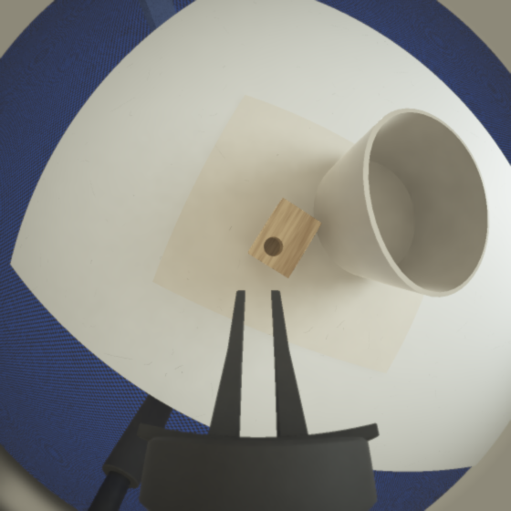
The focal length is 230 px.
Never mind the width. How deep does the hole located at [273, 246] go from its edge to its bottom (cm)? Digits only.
2.0
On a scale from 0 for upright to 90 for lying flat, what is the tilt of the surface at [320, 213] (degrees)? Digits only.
1
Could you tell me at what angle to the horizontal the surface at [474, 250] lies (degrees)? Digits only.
90
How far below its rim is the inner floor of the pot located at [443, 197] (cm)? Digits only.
13.2
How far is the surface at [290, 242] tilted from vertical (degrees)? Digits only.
90
